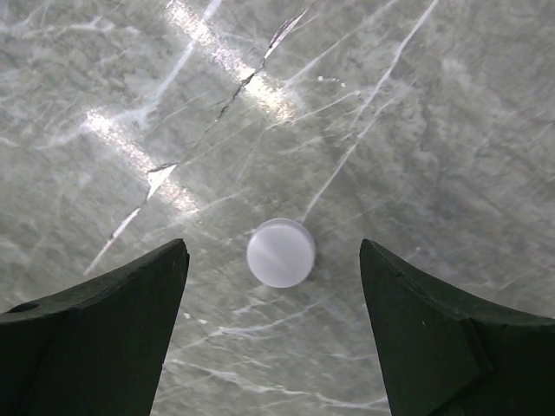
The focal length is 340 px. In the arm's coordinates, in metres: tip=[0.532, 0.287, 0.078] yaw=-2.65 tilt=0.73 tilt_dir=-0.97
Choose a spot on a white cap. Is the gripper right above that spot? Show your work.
White cap: pixel (282, 246)
Spot straight below the gripper: (283, 227)
Error right in the picture: about -0.001 m
Error up in the picture: about -0.012 m
Picture right, in the arm's axes = (cos(yaw), sin(yaw)) = (cos(-2.65), sin(-2.65)) = (-0.882, -0.472)
Picture up, in the arm's axes = (-sin(yaw), cos(yaw)) = (0.472, -0.882)
Move = error right * picture right + error up * picture up = -0.001 * (-0.882, -0.472) + (-0.012) * (0.472, -0.882) = (-0.005, 0.011) m
New position = tip + move = (0.532, 0.287) + (-0.005, 0.011) = (0.527, 0.298) m
Distance to move = sqrt((-0.005)^2 + 0.011^2) = 0.012 m
Lined up (within 0.02 m)? 0.012 < 0.02, so yes
